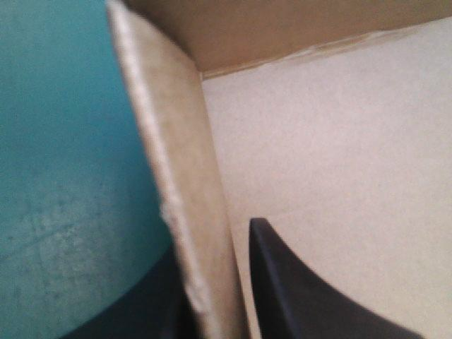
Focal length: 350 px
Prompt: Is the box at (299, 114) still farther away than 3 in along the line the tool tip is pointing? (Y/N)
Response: N.

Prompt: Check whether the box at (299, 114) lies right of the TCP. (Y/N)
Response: Y.

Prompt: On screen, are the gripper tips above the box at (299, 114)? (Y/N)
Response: N.

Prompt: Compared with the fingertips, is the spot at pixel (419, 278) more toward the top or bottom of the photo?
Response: Bottom.

